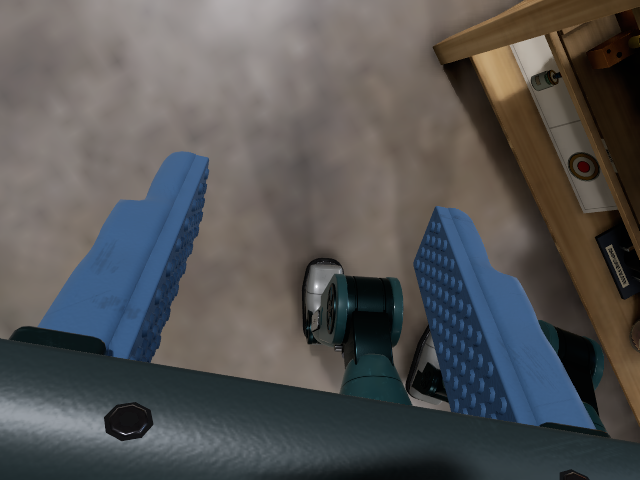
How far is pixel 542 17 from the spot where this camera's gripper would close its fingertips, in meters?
0.71

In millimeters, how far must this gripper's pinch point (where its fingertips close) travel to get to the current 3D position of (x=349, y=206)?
1111

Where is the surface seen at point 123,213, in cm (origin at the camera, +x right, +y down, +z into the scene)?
(-3.9, -0.5, 11.1)

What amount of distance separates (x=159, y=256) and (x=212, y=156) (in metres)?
1.14

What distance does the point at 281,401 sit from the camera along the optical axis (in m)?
0.06

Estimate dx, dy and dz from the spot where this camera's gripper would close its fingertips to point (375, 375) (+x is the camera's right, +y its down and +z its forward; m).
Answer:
(0.070, 0.177, 0.549)

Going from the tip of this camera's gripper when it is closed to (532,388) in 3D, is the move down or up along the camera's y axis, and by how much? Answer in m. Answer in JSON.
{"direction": "down", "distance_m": 0.033}

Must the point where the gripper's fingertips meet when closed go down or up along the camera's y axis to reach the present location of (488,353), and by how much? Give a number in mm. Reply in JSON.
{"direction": "down", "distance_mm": 28}

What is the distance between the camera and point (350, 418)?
0.211 ft

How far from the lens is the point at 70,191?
3.935 ft

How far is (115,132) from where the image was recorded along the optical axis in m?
1.18

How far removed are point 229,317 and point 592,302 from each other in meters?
0.84

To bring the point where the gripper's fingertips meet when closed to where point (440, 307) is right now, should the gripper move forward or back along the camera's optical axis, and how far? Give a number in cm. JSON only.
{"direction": "back", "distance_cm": 2.1}

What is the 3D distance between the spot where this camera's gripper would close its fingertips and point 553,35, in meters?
0.82

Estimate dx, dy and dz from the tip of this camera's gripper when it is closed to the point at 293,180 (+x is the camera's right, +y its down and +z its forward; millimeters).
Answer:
(-58, -124, 1083)

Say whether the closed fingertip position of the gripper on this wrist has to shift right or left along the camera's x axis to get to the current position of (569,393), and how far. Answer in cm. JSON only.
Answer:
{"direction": "right", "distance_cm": 4.4}

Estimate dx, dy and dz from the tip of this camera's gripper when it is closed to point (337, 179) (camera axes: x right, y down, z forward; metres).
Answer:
(0.040, -0.127, 1.091)

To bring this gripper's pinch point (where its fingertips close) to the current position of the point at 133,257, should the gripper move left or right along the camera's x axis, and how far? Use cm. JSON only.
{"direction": "left", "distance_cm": 3.3}

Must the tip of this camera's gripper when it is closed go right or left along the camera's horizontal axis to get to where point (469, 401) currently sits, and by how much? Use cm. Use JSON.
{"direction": "right", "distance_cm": 2.9}

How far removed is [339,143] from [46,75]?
62.1cm
